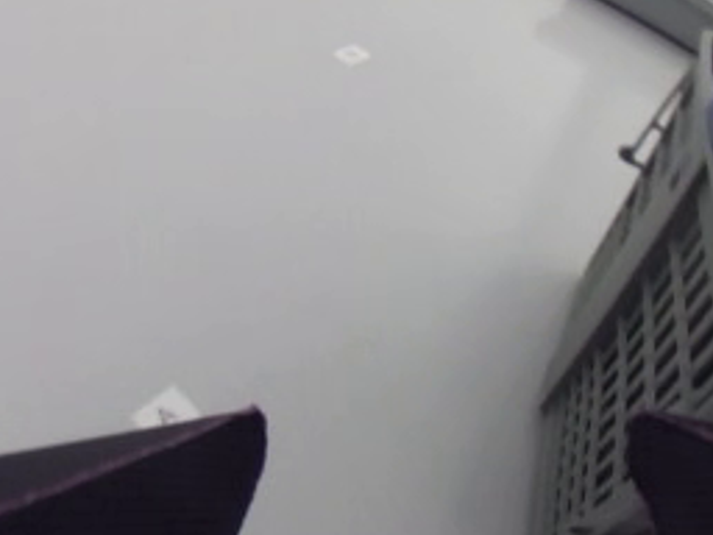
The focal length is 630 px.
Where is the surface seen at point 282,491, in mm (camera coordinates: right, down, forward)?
(-23, 66, 178)

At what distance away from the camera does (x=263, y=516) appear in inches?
6.79

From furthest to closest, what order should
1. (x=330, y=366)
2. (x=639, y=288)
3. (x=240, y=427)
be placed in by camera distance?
1. (x=330, y=366)
2. (x=639, y=288)
3. (x=240, y=427)

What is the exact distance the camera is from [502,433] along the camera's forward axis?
0.202m

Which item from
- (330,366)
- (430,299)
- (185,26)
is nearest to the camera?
(330,366)

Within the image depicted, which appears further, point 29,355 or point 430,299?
point 430,299

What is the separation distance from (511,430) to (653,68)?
340 millimetres

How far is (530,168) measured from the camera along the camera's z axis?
0.300 m

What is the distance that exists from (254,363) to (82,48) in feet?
0.722

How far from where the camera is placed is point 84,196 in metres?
0.243

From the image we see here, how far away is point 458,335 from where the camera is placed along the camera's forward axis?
8.90 inches

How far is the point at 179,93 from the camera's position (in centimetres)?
29.6

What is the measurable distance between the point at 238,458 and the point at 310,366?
108 mm

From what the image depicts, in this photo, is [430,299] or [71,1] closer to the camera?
[430,299]

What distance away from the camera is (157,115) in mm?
283

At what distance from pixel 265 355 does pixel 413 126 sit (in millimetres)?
151

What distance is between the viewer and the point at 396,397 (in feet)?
0.675

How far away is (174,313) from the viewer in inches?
8.43

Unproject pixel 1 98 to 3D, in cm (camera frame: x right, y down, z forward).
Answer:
(-18.2, -8.4, 27.6)

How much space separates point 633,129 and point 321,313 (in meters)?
0.238

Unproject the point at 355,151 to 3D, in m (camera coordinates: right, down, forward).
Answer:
(-0.001, -0.053, 0.286)

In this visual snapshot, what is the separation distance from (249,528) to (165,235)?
117mm

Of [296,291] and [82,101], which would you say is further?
[82,101]
